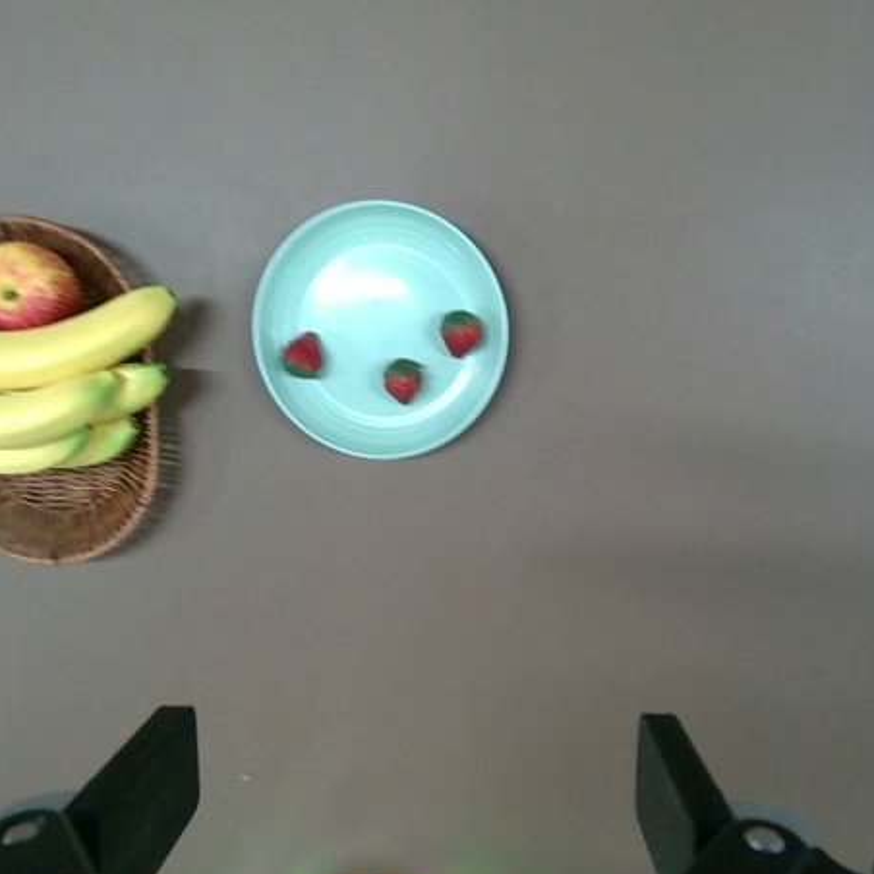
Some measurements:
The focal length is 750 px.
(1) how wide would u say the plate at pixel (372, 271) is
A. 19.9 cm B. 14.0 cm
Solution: A. 19.9 cm
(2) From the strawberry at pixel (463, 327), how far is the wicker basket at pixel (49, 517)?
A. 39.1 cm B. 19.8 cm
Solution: A. 39.1 cm
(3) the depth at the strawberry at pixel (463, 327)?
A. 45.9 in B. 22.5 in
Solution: B. 22.5 in
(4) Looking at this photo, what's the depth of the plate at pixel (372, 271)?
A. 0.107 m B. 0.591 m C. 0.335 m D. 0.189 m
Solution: B. 0.591 m
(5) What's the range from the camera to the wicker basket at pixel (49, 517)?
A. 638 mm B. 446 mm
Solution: A. 638 mm
